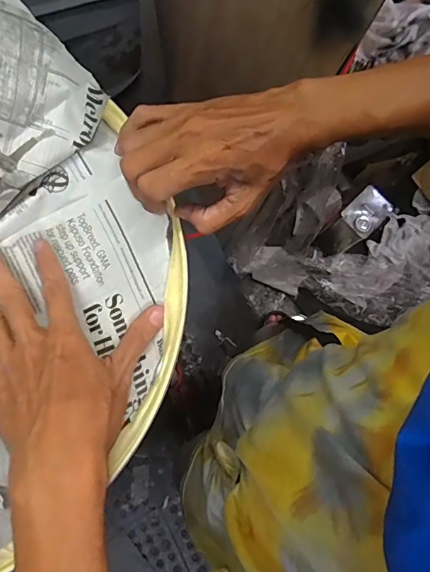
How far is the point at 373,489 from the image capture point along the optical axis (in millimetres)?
266

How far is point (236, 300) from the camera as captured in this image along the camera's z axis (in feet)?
4.645

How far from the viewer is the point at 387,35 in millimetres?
826

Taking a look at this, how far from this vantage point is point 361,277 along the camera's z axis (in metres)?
1.403

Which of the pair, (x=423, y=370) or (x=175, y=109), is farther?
(x=175, y=109)

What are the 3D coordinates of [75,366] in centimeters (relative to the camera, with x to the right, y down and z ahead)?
(-9.4, 5.4, 29.9)

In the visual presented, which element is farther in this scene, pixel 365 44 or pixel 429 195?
pixel 429 195

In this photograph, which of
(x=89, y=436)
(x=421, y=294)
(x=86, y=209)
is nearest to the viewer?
(x=89, y=436)

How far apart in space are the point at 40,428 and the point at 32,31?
28.9 cm

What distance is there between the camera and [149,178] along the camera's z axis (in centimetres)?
31.7

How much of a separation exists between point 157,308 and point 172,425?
37.92 inches

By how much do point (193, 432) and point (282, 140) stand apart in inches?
41.93

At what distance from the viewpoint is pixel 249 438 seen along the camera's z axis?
0.448 metres

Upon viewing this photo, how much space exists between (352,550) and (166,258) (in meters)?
0.243

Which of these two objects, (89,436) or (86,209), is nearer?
(89,436)

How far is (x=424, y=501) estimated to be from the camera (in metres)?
0.194

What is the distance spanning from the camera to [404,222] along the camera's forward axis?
151.3 centimetres

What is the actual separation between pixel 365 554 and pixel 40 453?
0.633 feet

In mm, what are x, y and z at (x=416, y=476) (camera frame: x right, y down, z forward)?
(92, 87, 204)

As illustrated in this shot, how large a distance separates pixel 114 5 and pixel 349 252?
95.2 cm

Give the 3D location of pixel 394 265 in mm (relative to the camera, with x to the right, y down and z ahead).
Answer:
(577, -65, 1429)

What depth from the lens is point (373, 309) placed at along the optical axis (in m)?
1.413

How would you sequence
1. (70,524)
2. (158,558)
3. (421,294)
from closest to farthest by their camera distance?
1. (70,524)
2. (158,558)
3. (421,294)
